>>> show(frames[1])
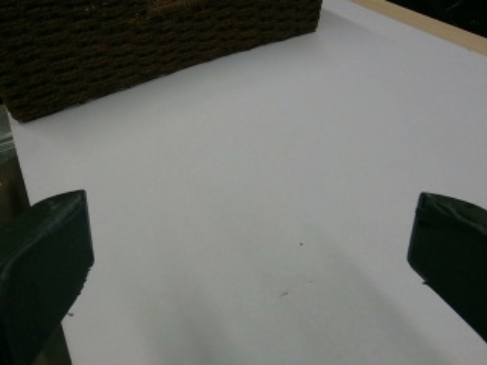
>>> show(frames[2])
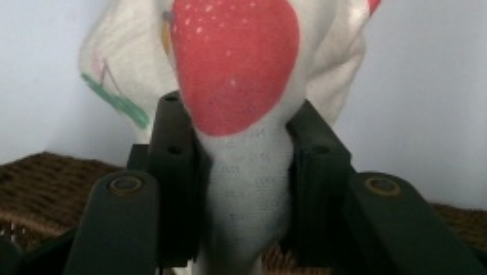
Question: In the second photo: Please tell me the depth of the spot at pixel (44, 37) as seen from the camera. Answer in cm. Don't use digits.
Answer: Thirty-two centimetres

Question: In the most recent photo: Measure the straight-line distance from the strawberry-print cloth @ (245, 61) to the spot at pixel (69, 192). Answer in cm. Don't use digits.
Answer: Twenty-three centimetres

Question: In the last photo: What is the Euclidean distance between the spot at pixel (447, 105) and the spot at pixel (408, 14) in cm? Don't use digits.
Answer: Seven centimetres

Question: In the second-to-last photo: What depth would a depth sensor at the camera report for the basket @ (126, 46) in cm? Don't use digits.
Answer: Thirty-two centimetres

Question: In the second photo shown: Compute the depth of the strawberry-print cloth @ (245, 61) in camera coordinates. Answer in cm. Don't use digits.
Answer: Seven centimetres

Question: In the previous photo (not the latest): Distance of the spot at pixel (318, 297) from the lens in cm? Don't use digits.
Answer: Twenty centimetres

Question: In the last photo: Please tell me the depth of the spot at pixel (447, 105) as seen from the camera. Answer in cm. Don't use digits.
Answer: Twenty-nine centimetres

